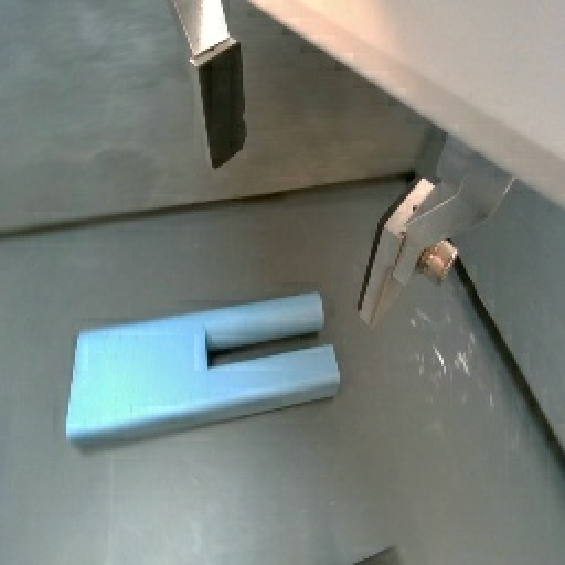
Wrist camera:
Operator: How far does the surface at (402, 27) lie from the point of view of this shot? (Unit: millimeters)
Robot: Approximately 69 millimeters.
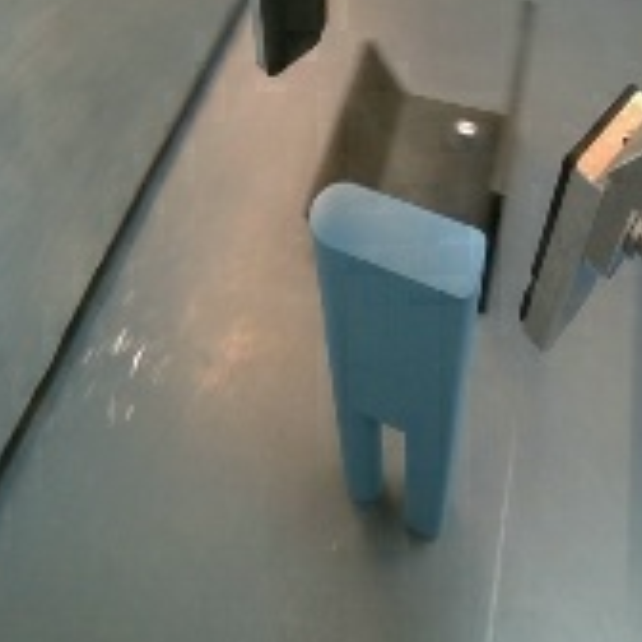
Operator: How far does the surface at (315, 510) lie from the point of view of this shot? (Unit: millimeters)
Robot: Approximately 299 millimeters.
